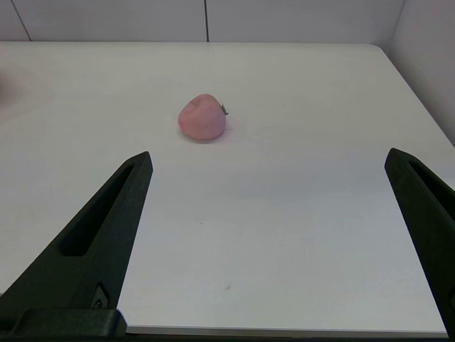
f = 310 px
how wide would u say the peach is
Approx. 6.1 centimetres
